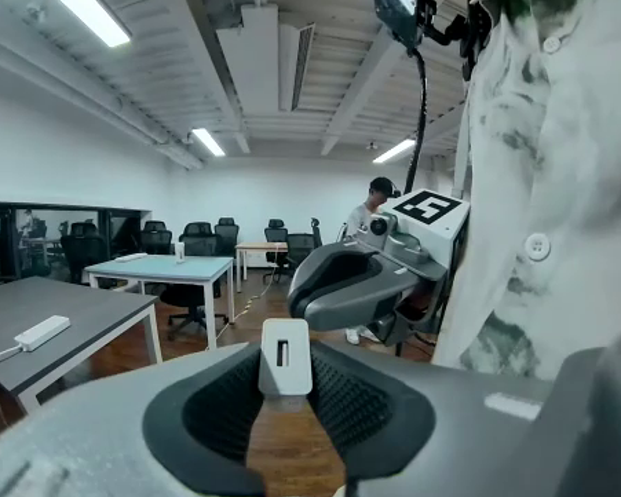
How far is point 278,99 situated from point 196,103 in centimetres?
125.9

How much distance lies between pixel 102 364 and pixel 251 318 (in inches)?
56.44

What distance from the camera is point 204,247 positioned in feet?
6.167

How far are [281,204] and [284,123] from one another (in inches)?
58.91

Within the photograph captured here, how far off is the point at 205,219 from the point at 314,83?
10.017 feet

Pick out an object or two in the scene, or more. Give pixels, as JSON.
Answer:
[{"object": "white charger", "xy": [287, 358]}]

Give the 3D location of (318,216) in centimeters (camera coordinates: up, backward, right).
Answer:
(62.4, -407.9, 16.9)

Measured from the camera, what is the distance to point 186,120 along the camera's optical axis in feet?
8.380

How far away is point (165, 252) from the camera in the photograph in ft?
8.002

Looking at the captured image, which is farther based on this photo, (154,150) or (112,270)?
(154,150)

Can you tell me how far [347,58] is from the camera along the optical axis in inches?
64.59

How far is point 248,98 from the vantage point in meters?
1.895

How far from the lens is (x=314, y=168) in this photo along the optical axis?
398.2cm

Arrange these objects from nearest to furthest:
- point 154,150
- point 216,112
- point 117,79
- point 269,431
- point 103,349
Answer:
point 269,431 < point 103,349 < point 117,79 < point 216,112 < point 154,150

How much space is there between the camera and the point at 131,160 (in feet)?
7.619

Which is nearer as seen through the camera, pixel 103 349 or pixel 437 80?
pixel 103 349

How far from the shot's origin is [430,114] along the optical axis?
266.9 centimetres

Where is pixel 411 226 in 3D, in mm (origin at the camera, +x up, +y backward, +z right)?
(21, -193, 96)
